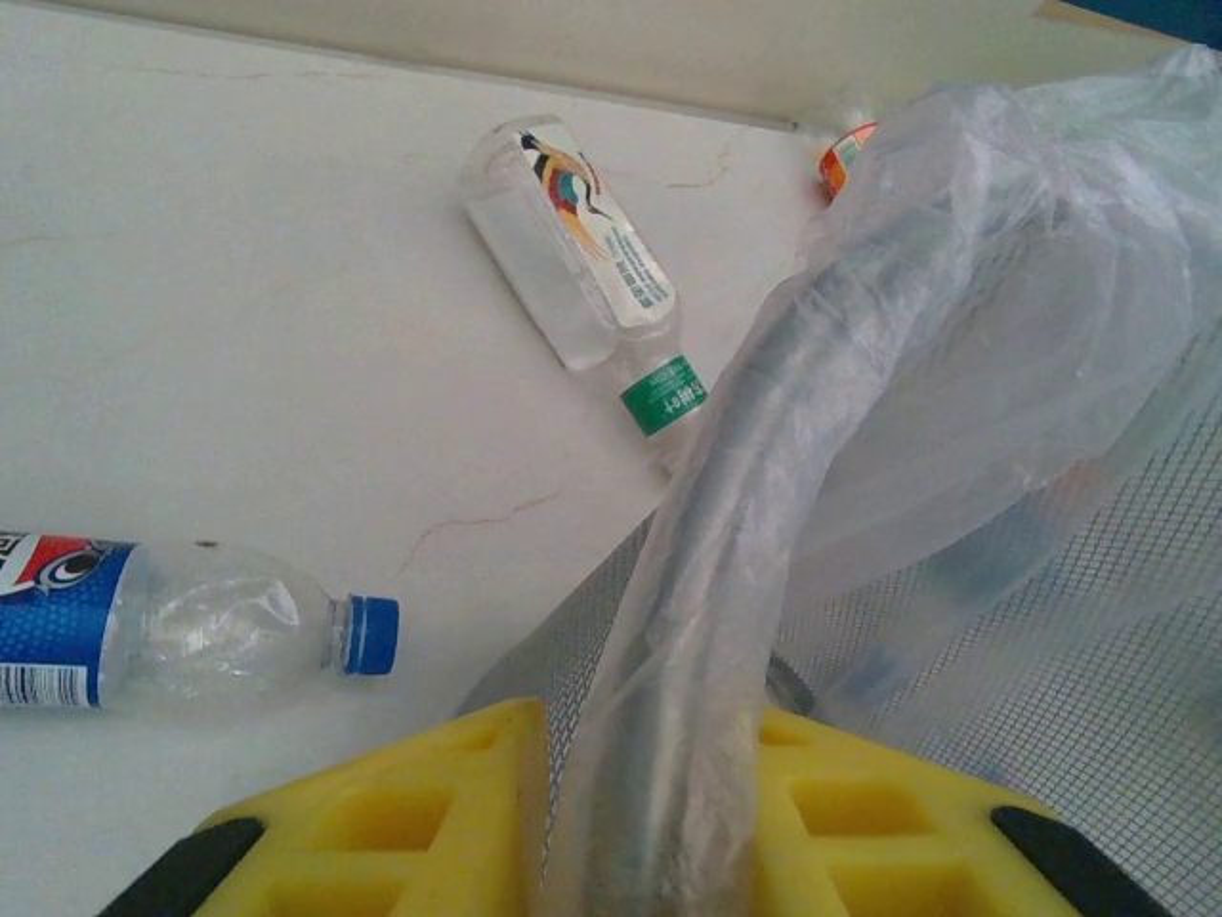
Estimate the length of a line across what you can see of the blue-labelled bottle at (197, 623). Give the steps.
Real span ≈ 6.6 cm
Edges: (193, 712), (201, 542)
Span in the image = √((201 − 193)² + (712 − 542)²) = 170 px
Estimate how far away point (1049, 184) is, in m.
0.128
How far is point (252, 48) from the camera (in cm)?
41.6
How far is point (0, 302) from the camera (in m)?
0.318
